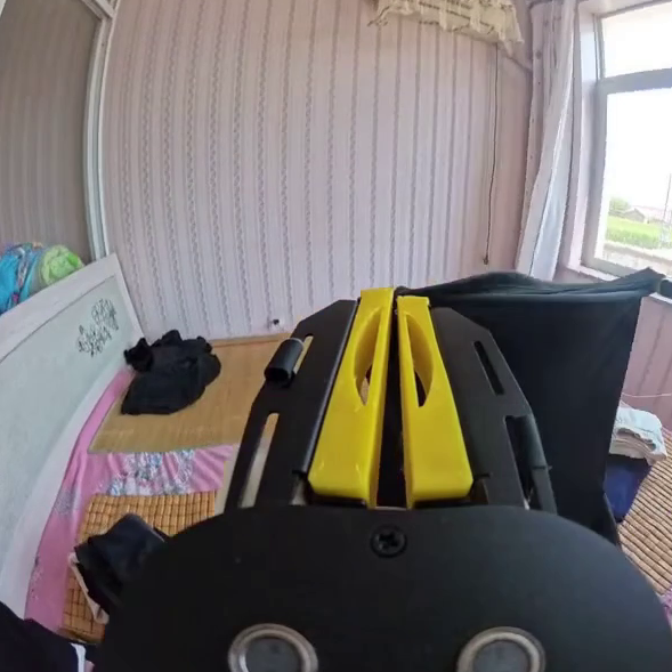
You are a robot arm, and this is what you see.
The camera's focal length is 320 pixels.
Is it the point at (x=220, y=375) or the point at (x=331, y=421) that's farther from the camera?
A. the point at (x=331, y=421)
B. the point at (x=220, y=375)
B
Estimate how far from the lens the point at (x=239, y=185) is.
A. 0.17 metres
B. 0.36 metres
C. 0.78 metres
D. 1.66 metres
D
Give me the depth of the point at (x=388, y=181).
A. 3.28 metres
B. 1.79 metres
B
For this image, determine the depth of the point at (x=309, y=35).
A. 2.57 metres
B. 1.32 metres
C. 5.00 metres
B
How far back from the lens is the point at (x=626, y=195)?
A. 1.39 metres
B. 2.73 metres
A
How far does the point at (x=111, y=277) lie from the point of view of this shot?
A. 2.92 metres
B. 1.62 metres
B
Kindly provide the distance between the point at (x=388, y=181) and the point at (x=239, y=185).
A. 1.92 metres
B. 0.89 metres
B
